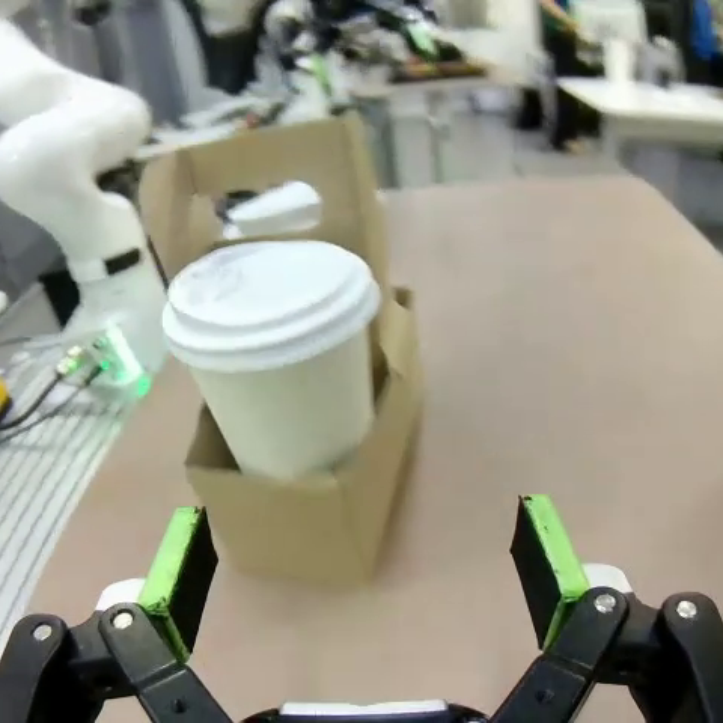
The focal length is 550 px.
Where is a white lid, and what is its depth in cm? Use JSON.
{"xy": [265, 305], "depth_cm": 20.8}
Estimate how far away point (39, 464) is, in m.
0.66
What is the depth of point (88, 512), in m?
0.37
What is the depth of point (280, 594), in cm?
29.5
